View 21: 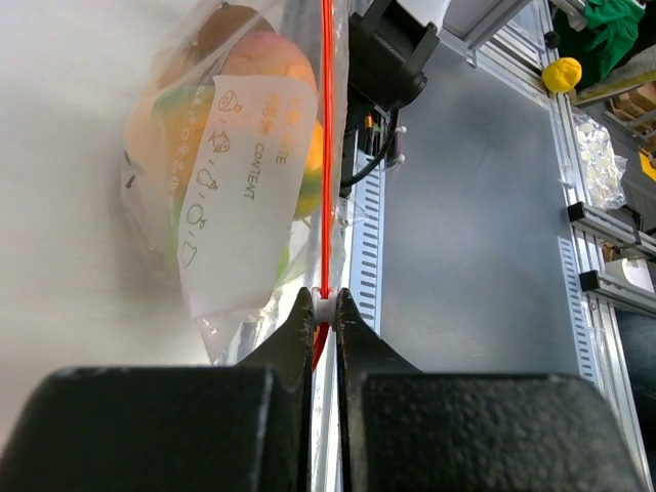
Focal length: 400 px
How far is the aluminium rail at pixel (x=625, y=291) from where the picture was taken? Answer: 63.2 cm
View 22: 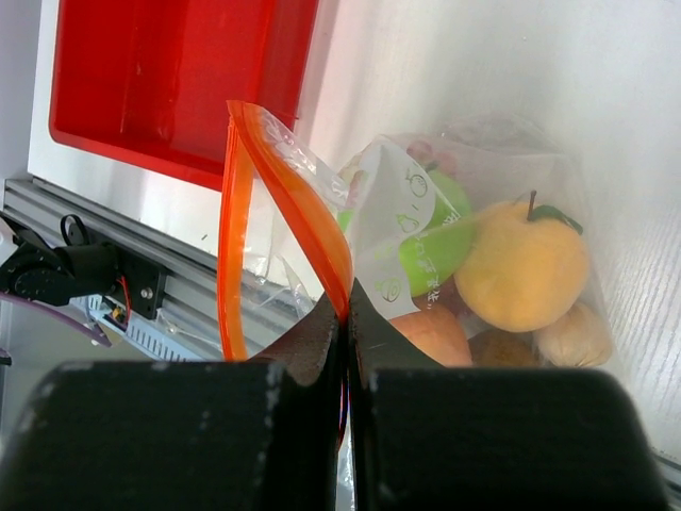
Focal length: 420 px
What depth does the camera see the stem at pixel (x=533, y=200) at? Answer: 29.6 cm
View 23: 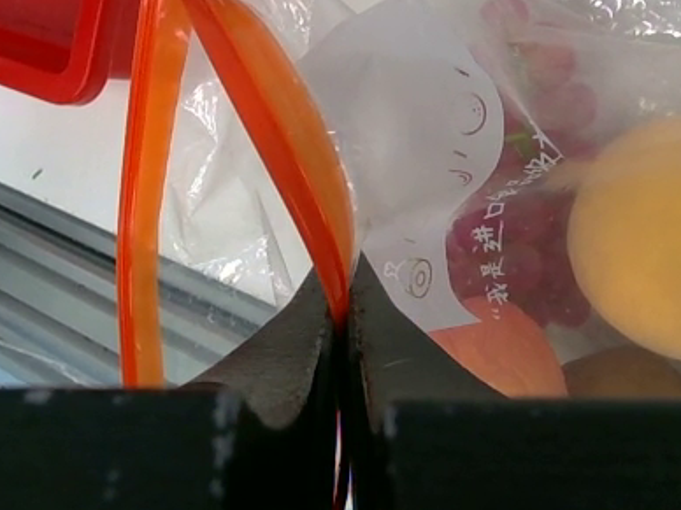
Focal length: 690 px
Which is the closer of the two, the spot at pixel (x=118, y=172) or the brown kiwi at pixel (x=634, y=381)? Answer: the brown kiwi at pixel (x=634, y=381)
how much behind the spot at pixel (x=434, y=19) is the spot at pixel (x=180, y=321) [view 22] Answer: 16.1 cm
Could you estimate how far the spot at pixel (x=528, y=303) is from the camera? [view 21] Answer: 53.5 cm
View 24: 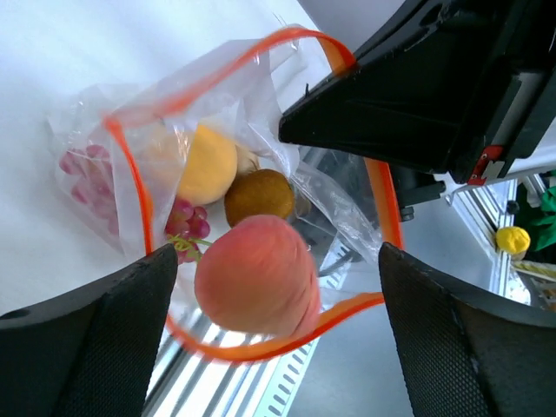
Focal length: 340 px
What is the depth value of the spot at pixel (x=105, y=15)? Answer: 31.9 cm
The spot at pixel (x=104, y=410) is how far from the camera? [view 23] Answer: 4.0 cm
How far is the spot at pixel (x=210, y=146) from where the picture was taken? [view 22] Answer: 45.5 cm
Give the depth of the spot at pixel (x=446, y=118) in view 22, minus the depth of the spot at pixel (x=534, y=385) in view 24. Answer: 26.9 cm
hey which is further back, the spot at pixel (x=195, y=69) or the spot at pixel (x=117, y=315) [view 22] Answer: the spot at pixel (x=117, y=315)
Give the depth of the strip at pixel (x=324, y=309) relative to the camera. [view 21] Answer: 12.3 cm
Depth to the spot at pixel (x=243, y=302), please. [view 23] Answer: 37.0 cm
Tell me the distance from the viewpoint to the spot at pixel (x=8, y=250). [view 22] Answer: 41.3 cm
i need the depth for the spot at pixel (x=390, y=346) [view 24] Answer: 47.6 cm
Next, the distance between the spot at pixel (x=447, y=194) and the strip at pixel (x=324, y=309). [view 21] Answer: 44.1 cm
